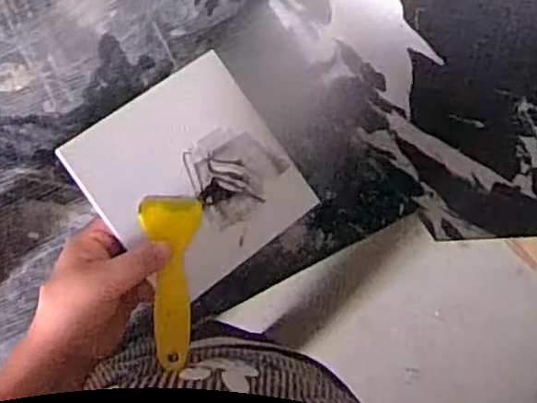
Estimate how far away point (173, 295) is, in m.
0.478
